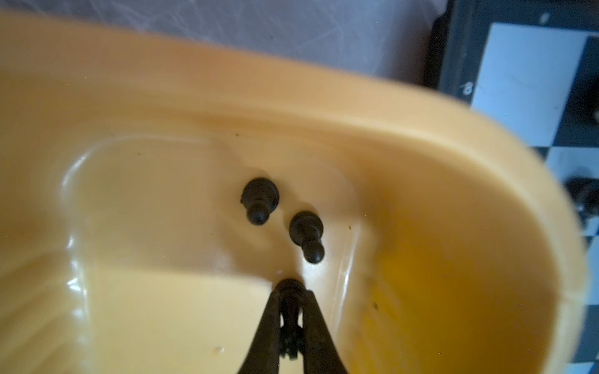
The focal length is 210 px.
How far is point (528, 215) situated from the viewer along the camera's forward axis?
0.034 m

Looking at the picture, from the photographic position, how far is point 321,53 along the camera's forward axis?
8.4cm

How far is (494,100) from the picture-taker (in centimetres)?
7.4

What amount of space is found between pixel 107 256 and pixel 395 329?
0.127 metres

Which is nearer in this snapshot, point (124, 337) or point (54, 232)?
point (54, 232)

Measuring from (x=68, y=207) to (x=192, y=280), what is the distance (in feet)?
0.188

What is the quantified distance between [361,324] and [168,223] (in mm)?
103

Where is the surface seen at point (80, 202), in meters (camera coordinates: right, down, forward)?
(-0.087, 0.007, 0.087)

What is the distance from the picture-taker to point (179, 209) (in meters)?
0.091

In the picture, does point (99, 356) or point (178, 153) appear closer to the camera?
point (178, 153)

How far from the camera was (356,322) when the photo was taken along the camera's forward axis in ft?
0.353

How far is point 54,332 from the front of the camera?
94mm

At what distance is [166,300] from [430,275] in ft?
0.376

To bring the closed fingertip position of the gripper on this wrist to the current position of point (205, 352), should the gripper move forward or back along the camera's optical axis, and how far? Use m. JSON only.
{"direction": "forward", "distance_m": 0.019}

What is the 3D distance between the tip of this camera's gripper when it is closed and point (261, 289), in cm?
1.8

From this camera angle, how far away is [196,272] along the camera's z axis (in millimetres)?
100

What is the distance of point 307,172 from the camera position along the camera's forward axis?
0.091 metres

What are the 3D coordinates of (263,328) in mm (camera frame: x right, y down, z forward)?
(-10, 46, 71)

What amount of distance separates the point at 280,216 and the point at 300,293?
0.036 meters

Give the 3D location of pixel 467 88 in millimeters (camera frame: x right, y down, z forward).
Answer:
(60, -31, 72)

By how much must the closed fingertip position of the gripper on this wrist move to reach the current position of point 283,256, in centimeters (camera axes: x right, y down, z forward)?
(-0.3, -1.8, 0.7)

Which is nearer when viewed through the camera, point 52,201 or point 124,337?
point 52,201

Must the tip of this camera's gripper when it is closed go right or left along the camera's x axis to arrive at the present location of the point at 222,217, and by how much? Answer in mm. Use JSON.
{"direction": "left", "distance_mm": 30}

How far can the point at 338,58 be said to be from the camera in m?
0.085

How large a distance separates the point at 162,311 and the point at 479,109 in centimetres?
15.8
